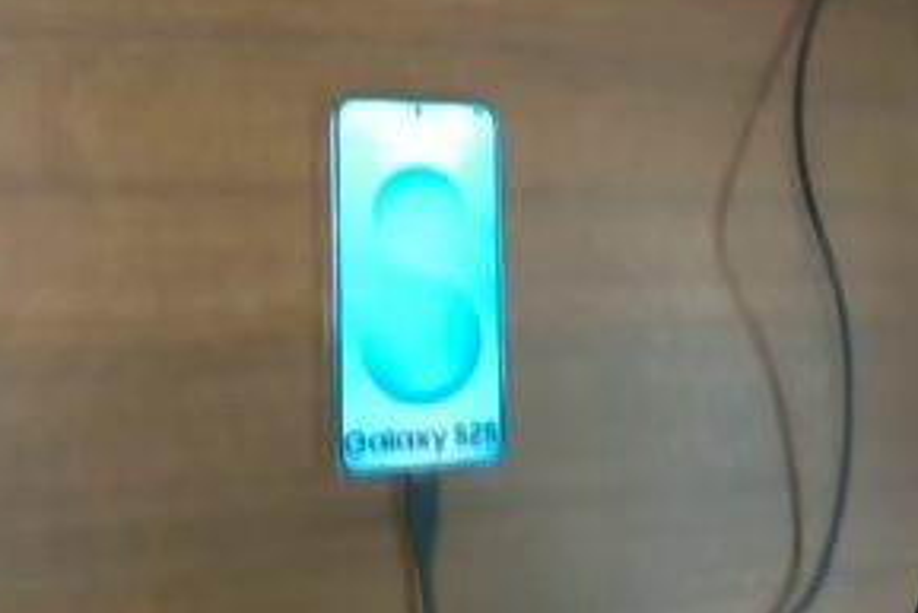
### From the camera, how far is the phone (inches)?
16.1

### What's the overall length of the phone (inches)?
5.7

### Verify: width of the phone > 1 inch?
Yes.

